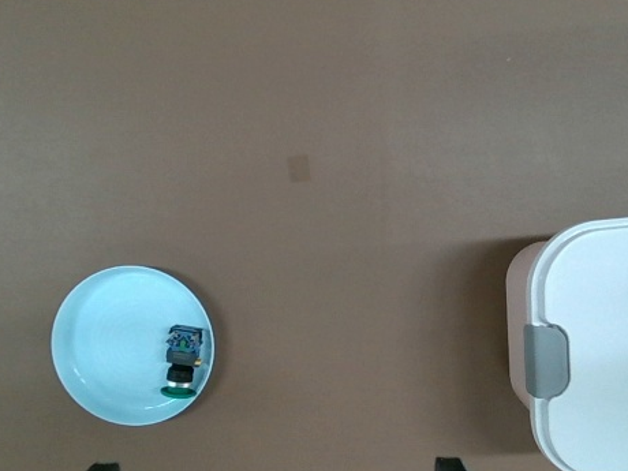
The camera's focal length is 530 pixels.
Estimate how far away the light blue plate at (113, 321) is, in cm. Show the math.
Real span ≈ 18.3 cm
Edges: (133, 266), (133, 425)
Span in the image = 425 − 266 = 159 px
Distance = focal length × real span / span in the image = 530 × 18.3 / 159 = 61.0 cm
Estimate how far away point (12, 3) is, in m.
0.58
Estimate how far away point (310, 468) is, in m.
0.63
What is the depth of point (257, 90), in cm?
59.1
